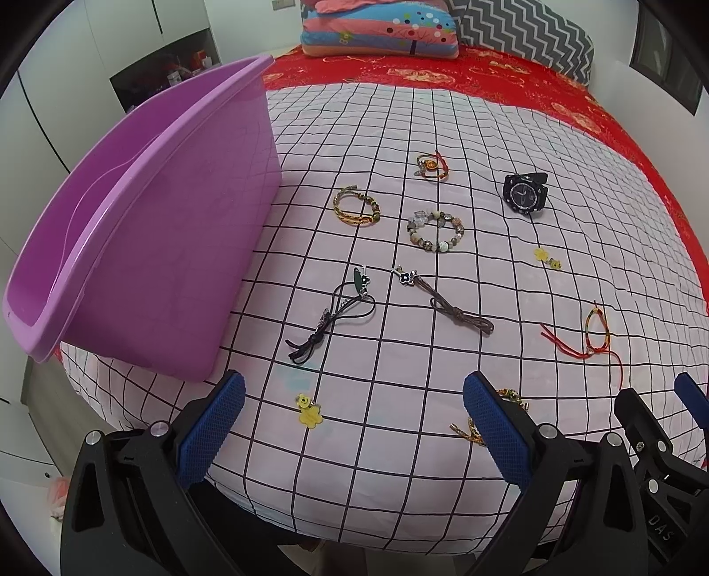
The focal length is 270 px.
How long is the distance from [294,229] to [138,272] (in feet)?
0.668

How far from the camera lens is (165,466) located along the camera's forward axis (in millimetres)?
47

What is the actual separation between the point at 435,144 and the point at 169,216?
1.354 feet

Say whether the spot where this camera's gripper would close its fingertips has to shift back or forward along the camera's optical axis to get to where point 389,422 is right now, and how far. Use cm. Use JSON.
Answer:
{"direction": "forward", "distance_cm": 7.8}

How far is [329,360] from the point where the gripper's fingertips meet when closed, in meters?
0.113

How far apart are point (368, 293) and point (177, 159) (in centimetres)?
20.6

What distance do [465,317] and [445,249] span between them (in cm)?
8.8

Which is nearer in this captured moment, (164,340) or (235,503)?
(164,340)

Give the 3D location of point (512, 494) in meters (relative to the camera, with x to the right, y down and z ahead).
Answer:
(0.141, 0.178, 0.164)

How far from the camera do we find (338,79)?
23.76 inches

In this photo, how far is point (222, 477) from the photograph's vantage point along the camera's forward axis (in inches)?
7.45

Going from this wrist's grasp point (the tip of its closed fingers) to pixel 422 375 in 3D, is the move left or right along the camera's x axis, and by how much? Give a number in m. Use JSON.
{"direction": "right", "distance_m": 0.059}

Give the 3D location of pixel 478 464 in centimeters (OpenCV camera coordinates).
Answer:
(10.6, 14.5, 18.3)

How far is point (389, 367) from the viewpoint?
9.08 inches

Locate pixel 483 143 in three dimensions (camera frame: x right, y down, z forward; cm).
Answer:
(23.5, -27.9, 40.1)

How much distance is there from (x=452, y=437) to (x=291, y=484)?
0.143m

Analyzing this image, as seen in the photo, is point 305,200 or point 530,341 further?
point 305,200

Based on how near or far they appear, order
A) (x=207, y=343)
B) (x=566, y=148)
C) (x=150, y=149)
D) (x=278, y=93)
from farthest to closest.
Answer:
(x=278, y=93) > (x=566, y=148) > (x=207, y=343) > (x=150, y=149)

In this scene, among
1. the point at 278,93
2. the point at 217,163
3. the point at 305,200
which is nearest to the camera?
the point at 217,163

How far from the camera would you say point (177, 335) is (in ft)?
0.578

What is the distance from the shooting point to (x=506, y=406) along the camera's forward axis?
3.10 inches

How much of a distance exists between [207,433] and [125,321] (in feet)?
0.343

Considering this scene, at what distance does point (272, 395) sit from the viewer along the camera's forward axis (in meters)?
0.224

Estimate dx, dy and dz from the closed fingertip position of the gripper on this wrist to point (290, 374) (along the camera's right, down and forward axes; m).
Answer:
(-0.058, 0.036, 0.103)

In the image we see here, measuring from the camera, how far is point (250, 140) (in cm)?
23.1

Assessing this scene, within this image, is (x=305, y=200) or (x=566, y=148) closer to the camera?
(x=305, y=200)

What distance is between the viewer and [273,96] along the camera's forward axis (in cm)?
56.6
